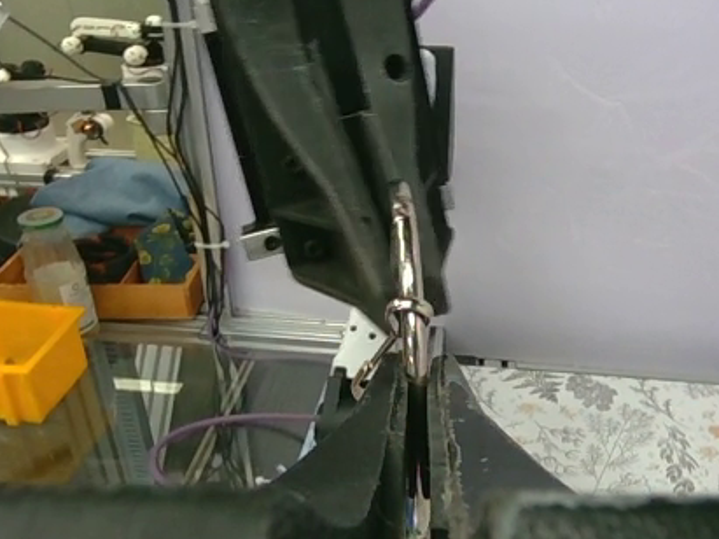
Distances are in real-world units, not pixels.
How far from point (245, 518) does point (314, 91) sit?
184mm

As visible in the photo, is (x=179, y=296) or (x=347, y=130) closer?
(x=347, y=130)

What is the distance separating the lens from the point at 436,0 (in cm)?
70.8

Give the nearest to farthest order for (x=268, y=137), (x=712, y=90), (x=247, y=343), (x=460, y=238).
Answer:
1. (x=268, y=137)
2. (x=712, y=90)
3. (x=460, y=238)
4. (x=247, y=343)

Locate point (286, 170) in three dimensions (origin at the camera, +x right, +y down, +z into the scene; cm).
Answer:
(-2.4, -3.3, 23.1)

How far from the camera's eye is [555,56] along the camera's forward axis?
71.0 cm

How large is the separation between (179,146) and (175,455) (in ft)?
1.12

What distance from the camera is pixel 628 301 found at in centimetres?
82.7

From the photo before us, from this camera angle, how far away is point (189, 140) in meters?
0.80

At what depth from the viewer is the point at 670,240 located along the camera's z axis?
0.78 m

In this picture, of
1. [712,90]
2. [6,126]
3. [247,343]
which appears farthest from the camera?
[6,126]

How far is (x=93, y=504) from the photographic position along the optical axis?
0.116 feet

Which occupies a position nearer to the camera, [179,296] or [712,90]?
[712,90]

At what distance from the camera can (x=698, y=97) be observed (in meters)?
0.70

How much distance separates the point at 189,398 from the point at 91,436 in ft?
0.35

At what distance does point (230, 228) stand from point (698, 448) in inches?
23.45

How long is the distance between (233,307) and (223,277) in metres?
0.05

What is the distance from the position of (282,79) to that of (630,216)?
661 millimetres

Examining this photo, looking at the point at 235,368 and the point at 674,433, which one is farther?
the point at 235,368

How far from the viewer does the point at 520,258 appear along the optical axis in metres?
0.83

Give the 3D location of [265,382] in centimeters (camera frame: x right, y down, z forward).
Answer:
(-11.3, 13.7, 84.1)

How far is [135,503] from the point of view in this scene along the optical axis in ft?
0.12

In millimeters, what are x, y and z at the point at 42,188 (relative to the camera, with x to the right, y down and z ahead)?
(-461, -119, 1048)
